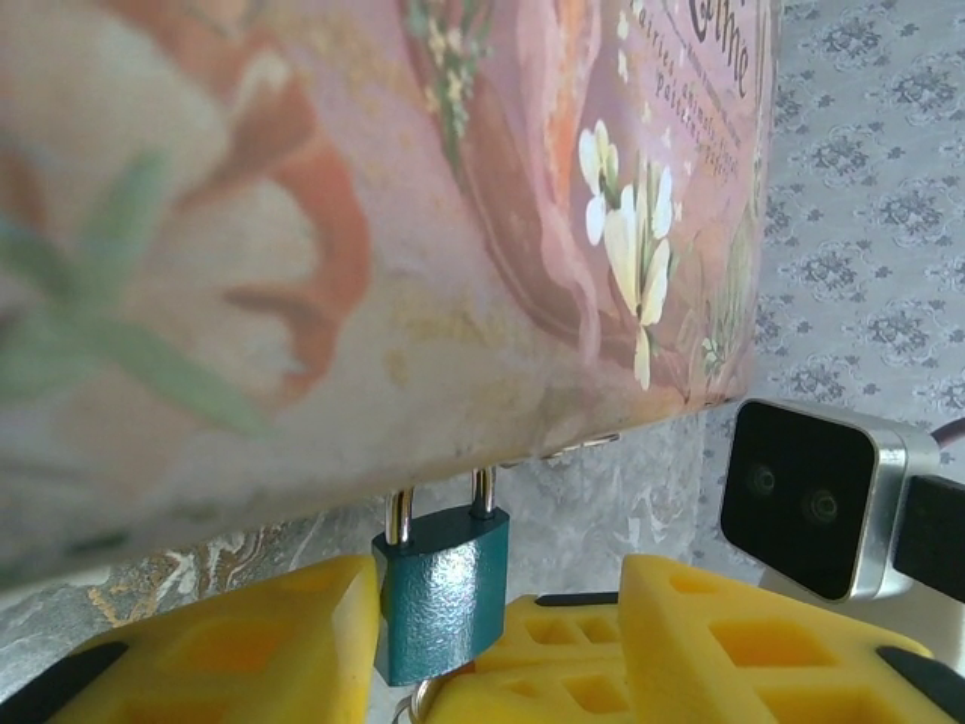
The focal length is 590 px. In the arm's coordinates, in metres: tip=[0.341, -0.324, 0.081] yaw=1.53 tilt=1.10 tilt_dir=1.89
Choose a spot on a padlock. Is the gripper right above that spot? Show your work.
Padlock: at (444, 561)
Going straight down, the gripper lands at: (470, 578)
Gap right in the picture: about -0.005 m
Gap up in the picture: about 0.004 m
Picture right, in the arm's axes = (cos(yaw), sin(yaw)) = (cos(1.53), sin(1.53)) = (0.041, 0.999)
Picture up, in the arm's axes = (-sin(yaw), cos(yaw)) = (-0.999, 0.041)
Move = gap right * picture right + gap up * picture up = -0.005 * (0.041, 0.999) + 0.004 * (-0.999, 0.041) = (-0.004, -0.005) m
New position = tip + move = (0.341, -0.324) + (-0.004, -0.005) = (0.337, -0.329) m
Distance to move = sqrt((-0.004)^2 + (-0.005)^2) = 0.006 m
Lined up (within 0.02 m)? 0.006 < 0.02, so yes
